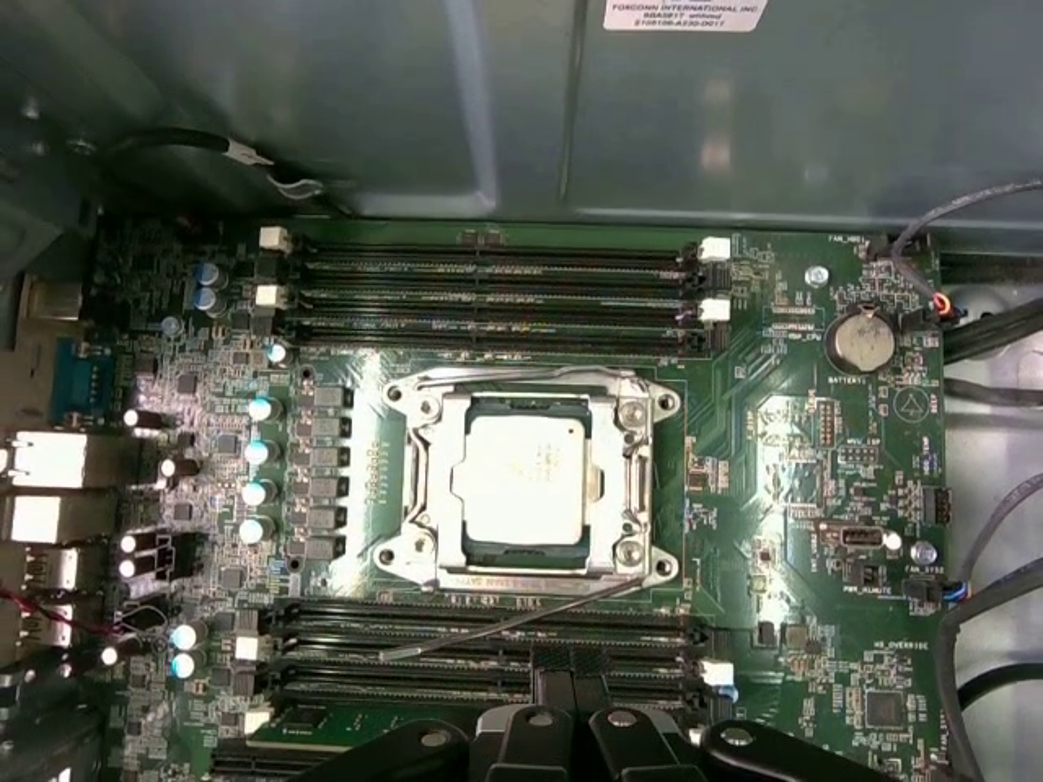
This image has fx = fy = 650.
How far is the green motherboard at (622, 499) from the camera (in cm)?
22.3
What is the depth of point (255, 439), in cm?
22.5
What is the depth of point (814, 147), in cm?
17.3
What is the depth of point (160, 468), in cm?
21.7
